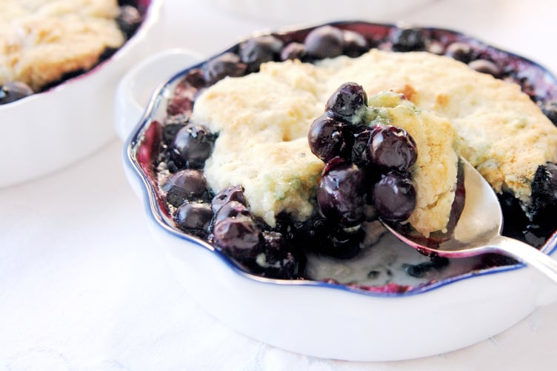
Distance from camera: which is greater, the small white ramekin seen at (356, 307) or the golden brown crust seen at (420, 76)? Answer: the golden brown crust
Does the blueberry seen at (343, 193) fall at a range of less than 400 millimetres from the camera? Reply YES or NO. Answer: YES
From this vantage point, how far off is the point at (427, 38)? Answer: 336 millimetres
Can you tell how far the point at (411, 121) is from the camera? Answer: 271 millimetres
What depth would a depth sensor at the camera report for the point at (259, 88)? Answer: 305 millimetres
